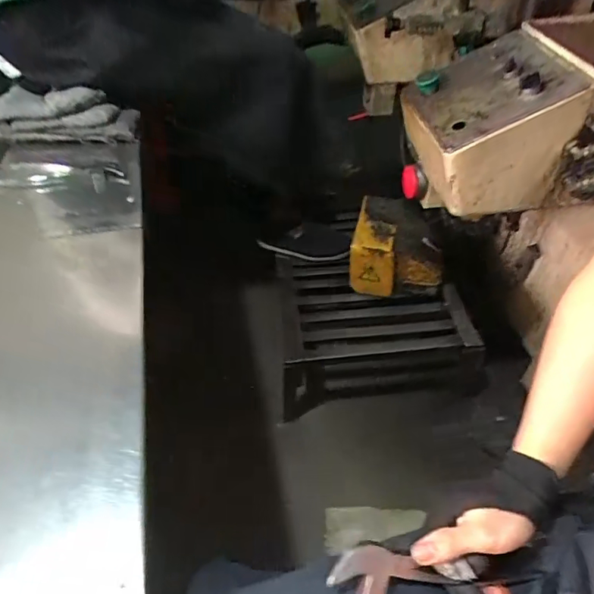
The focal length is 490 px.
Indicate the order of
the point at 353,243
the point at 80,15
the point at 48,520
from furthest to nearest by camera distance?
the point at 353,243 → the point at 80,15 → the point at 48,520

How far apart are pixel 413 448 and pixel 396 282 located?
47.5 centimetres

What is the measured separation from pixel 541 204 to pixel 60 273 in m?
0.761

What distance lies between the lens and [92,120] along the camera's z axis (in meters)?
0.838

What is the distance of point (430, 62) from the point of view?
120.4cm

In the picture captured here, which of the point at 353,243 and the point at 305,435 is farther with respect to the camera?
the point at 305,435

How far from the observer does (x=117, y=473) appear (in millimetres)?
438

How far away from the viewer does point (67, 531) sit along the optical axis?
41.4cm

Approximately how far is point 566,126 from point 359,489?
1.027 m

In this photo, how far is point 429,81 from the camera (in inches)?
32.01

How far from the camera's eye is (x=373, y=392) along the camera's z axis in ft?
4.409

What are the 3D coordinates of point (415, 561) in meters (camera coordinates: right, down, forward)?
(0.094, 0.209, 0.384)

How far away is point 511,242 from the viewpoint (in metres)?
1.282

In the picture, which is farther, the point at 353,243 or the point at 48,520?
the point at 353,243

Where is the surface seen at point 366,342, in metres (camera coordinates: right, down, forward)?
(0.163, 0.108, 1.144)

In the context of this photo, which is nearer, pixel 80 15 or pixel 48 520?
pixel 48 520

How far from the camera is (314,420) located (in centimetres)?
132.1

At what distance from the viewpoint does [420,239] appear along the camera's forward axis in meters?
1.199

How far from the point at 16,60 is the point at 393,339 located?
930 millimetres

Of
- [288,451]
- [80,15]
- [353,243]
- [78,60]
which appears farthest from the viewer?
[288,451]

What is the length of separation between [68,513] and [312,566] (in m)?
0.221

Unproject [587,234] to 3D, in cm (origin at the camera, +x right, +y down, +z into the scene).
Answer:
(59.6, -12.8, 99.6)

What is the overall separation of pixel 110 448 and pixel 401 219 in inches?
36.66
